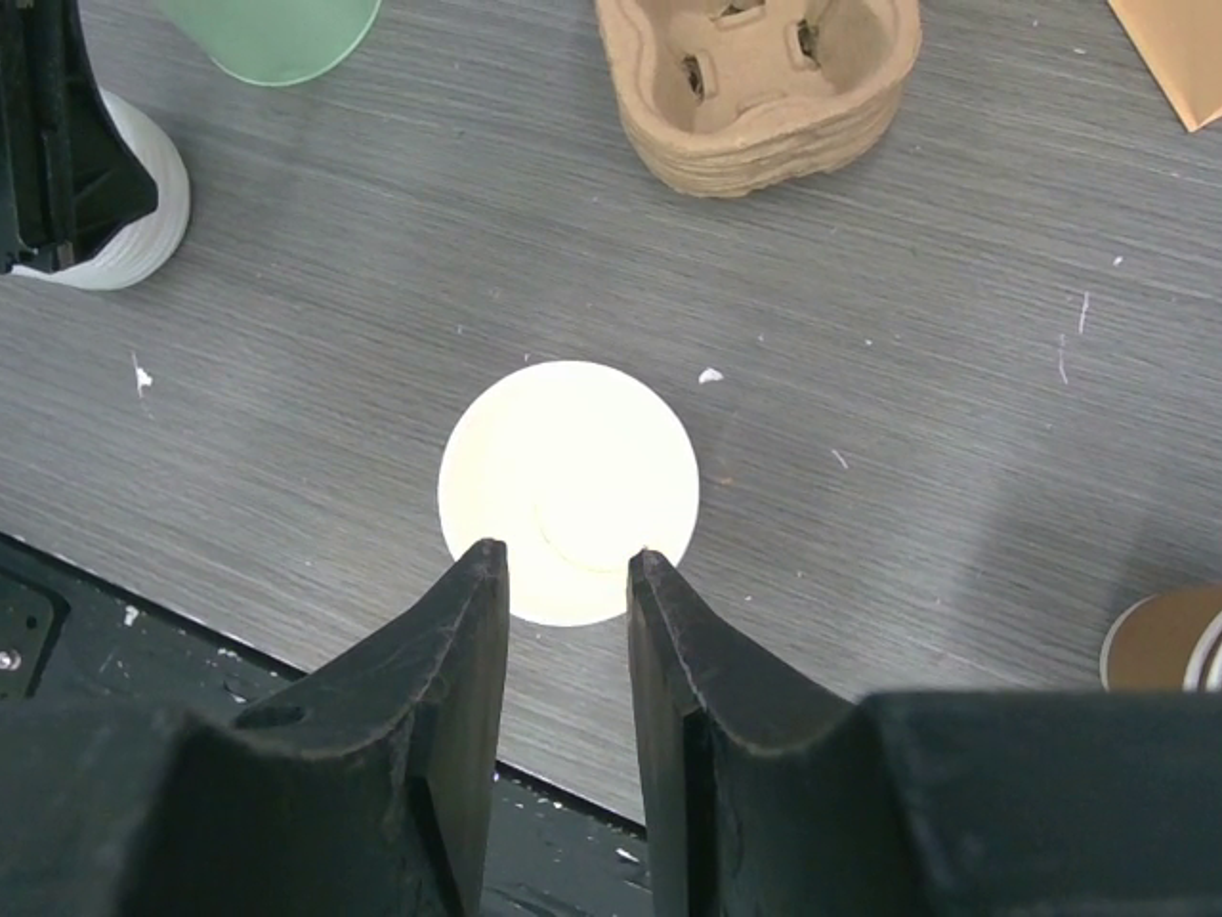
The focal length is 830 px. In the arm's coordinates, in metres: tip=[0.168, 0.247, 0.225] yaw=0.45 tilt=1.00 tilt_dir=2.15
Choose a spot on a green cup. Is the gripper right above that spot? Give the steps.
Green cup: pixel (273, 39)
Spot straight below the gripper: (671, 566)
Gap right in the image ≈ -0.174 m
Gap up in the image ≈ 0.240 m
Image right, in the arm's axes = (cos(yaw), sin(yaw)) = (cos(0.45), sin(0.45)) = (0.900, 0.435)
Image up, in the arm's axes = (-sin(yaw), cos(yaw)) = (-0.435, 0.900)
Move = gap right · image right + gap up · image up = -0.174 · (0.900, 0.435) + 0.240 · (-0.435, 0.900) = (-0.261, 0.140) m
Target = tip + move = (0.168, 0.247) + (-0.261, 0.140) = (-0.093, 0.387) m
Length of the move = √((-0.261)² + 0.140²) = 0.296 m
Lined up (within 0.02 m)? 0.296 ≥ 0.02, so no
